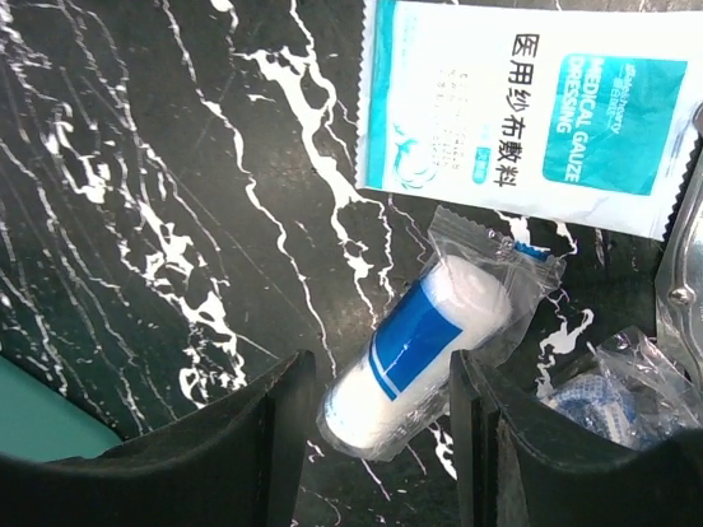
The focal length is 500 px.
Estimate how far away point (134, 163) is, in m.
0.222
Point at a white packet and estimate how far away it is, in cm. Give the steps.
Location: (527, 112)
Opposite edges: (359, 112), (690, 125)
Apparent size = sqrt((690 - 359)^2 + (125 - 112)^2) = 331 px
Physical size ≈ 10.1 cm
Distance = focal length * physical size / apparent size = 500 * 10.1 / 331 = 15.3 cm
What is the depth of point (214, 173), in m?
0.207
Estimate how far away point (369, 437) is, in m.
0.186
